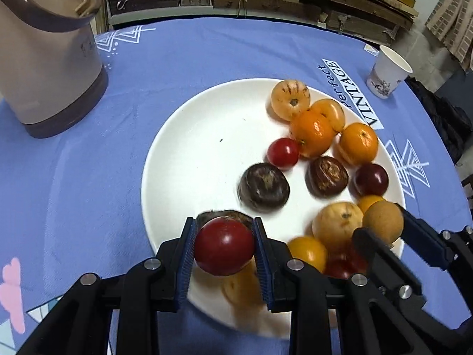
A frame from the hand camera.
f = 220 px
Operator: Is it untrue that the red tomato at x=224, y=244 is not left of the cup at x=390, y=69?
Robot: Yes
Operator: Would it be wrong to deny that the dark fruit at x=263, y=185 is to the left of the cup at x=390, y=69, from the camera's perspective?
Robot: Yes
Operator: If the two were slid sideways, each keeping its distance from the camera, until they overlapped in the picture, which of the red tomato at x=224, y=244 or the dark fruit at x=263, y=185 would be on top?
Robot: The red tomato
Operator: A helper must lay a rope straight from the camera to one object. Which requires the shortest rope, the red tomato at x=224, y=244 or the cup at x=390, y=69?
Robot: The red tomato
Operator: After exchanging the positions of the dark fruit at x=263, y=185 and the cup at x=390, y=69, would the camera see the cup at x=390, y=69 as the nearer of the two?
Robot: Yes
